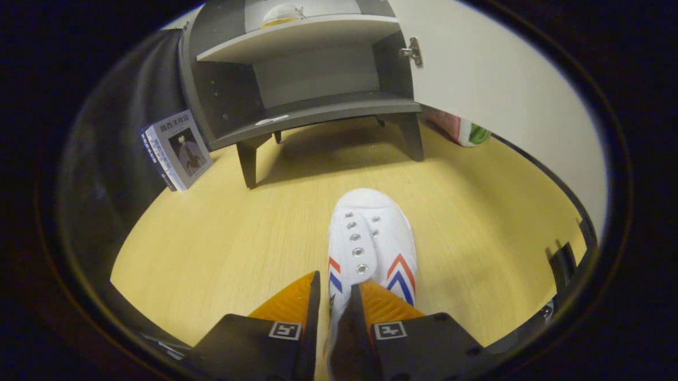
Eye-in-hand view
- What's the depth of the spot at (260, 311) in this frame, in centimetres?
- 7.9 cm
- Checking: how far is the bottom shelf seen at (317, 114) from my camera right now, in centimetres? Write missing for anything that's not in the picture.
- 24.4 cm
